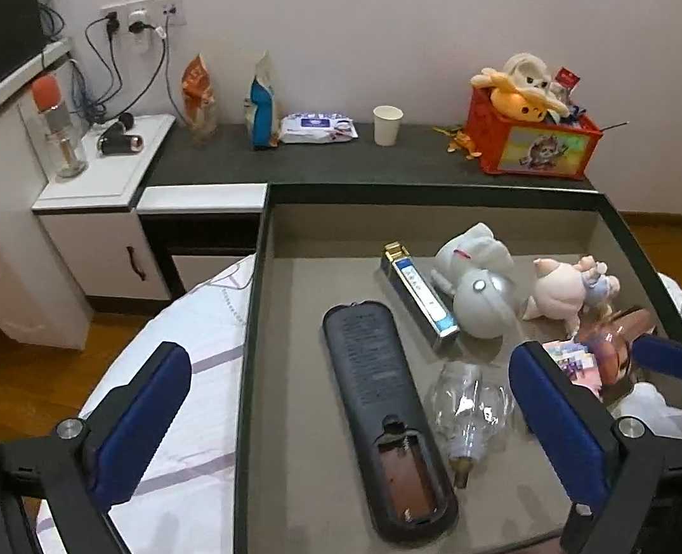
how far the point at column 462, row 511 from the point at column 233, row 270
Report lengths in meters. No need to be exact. 0.23 m.
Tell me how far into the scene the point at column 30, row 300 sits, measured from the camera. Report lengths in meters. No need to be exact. 0.77 m.
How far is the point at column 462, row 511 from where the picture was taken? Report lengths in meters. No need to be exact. 0.18 m.
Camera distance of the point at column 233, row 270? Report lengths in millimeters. 289 mm.
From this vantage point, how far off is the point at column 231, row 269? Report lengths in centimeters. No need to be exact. 29 cm.
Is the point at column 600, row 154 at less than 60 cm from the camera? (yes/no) No.
